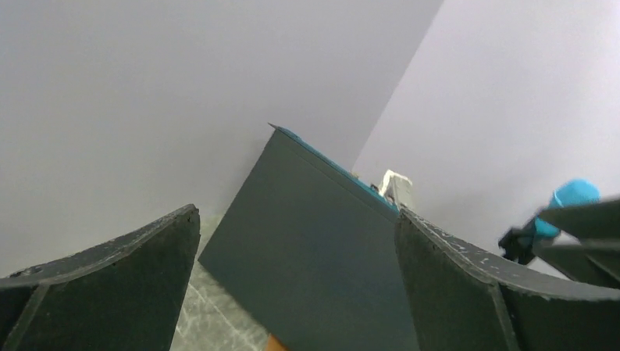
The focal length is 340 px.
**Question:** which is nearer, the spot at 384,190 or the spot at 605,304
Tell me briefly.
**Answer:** It's the spot at 605,304.

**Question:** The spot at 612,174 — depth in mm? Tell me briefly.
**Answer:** Depth: 619 mm.

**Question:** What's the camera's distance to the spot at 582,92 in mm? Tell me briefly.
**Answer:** The depth is 628 mm.

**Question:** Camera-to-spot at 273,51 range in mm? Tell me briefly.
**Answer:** 569 mm, roughly.

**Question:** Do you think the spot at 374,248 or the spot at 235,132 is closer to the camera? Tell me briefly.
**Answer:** The nearer one is the spot at 374,248.

